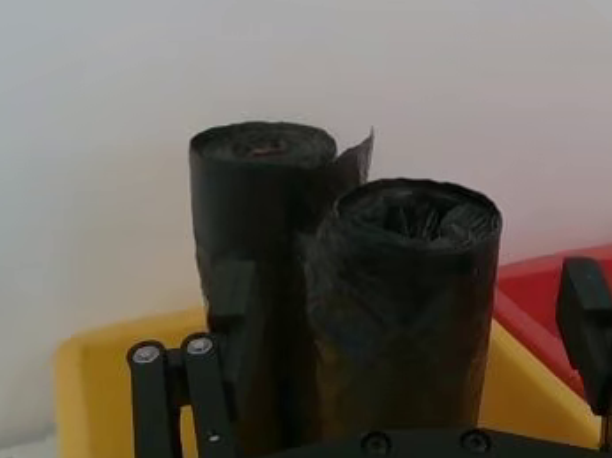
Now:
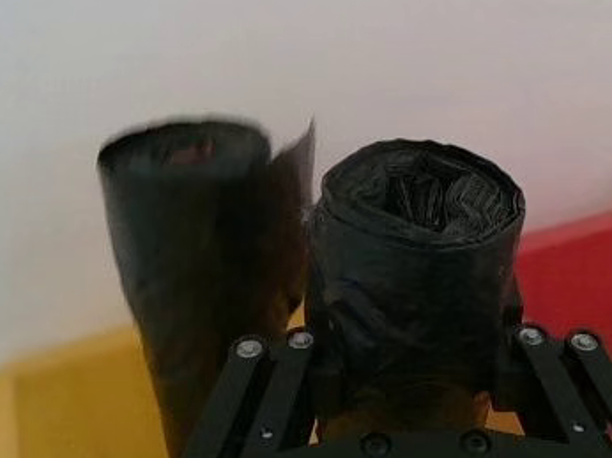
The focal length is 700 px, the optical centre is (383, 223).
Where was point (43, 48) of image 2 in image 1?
[137, 59]
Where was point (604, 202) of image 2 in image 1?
out of view
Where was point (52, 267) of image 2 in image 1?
[123, 253]
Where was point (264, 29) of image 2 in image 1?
[323, 55]
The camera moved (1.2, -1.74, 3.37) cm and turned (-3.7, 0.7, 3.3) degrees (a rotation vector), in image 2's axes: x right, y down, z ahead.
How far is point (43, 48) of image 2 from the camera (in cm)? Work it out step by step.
In image 1: (137, 59)
Lens distortion: small
Corrected for the turn = (137, 59) rotated by (3.7, -0.7, -3.3) degrees = (113, 25)
Parallax in x = 113 − 43 = 70 px
Pixels from centre = 113 − 383 = -270 px
Depth = (focal length × move right − pixels from centre × move ahead) / parallax = (700 × 1.2 − (-270) × 3.37) / 70 = (840 − (-909.9)) / 70 = 1749.9 / 70 = 25.0 cm
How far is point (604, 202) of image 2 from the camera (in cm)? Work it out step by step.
In image 1: out of view, so can't triangulate
Depth by eye ≈ 44.9 cm
